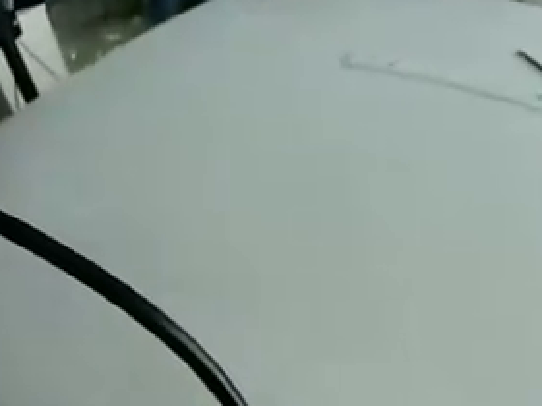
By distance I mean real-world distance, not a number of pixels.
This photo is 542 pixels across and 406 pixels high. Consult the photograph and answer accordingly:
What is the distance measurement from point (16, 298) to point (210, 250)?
16.5cm

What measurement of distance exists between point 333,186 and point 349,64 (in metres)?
0.257

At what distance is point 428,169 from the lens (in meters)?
0.340

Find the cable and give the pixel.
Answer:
(122, 292)

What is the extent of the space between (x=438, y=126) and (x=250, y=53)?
1.038ft

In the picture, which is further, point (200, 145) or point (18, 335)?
point (200, 145)

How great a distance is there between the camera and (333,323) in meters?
0.240

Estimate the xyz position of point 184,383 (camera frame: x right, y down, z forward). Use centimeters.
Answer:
(-4.9, 10.5, 21.8)

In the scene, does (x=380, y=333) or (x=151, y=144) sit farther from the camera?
(x=151, y=144)

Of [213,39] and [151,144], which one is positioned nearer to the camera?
[151,144]

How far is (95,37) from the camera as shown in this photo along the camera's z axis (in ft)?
11.385

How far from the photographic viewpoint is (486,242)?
0.271 m

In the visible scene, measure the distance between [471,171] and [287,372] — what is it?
0.238 m

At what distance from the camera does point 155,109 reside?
1.583 ft

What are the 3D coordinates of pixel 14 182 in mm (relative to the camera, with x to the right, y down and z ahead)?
(-294, -27, 406)

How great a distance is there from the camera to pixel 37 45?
165.3 centimetres

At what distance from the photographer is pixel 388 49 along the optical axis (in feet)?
1.819

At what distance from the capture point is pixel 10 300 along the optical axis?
276 millimetres
